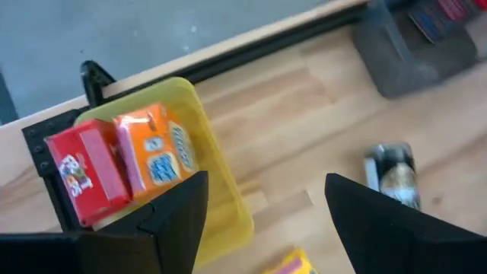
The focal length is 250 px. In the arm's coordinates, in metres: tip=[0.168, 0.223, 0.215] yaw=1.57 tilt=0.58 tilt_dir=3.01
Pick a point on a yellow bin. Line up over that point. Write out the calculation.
Yellow bin: at (217, 191)
Spot straight below the gripper: (240, 191)
Error right in the picture ~ -0.029 m
Error up in the picture ~ 0.001 m
Picture right, in the arm's axes = (cos(yaw), sin(yaw)) = (cos(1.57), sin(1.57)) = (0.001, 1.000)
Picture up, in the arm's axes = (-sin(yaw), cos(yaw)) = (-1.000, 0.001)
Move = error right * picture right + error up * picture up = -0.029 * (0.001, 1.000) + 0.001 * (-1.000, 0.001) = (-0.001, -0.029) m
Target = tip + move = (0.168, 0.223) + (-0.001, -0.029) = (0.167, 0.194) m
Length of the move = sqrt((-0.001)**2 + (-0.029)**2) = 0.029 m
Lined up before the move (within 0.02 m)? 0.029 >= 0.02, so no
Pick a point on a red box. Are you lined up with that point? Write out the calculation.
Red box: at (84, 175)
Spot straight below the gripper: (240, 191)
Error right in the picture ~ -0.123 m
Error up in the picture ~ 0.010 m
Picture right, in the arm's axes = (cos(yaw), sin(yaw)) = (cos(1.57), sin(1.57)) = (0.001, 1.000)
Picture up, in the arm's axes = (-sin(yaw), cos(yaw)) = (-1.000, 0.001)
Move = error right * picture right + error up * picture up = -0.123 * (0.001, 1.000) + 0.010 * (-1.000, 0.001) = (-0.010, -0.123) m
Target = tip + move = (0.168, 0.223) + (-0.010, -0.123) = (0.158, 0.100) m
Length of the move = sqrt((-0.010)**2 + (-0.123)**2) = 0.123 m
Lined up (within 0.02 m)? 0.123 >= 0.02, so no
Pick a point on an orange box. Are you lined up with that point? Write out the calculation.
Orange box: at (156, 153)
Spot straight below the gripper: (240, 191)
Error right in the picture ~ -0.071 m
Error up in the picture ~ 0.026 m
Picture right, in the arm's axes = (cos(yaw), sin(yaw)) = (cos(1.57), sin(1.57)) = (0.001, 1.000)
Picture up, in the arm's axes = (-sin(yaw), cos(yaw)) = (-1.000, 0.001)
Move = error right * picture right + error up * picture up = -0.071 * (0.001, 1.000) + 0.026 * (-1.000, 0.001) = (-0.026, -0.071) m
Target = tip + move = (0.168, 0.223) + (-0.026, -0.071) = (0.142, 0.152) m
Length of the move = sqrt((-0.026)**2 + (-0.071)**2) = 0.076 m
Lined up (within 0.02 m)? 0.076 >= 0.02, so no
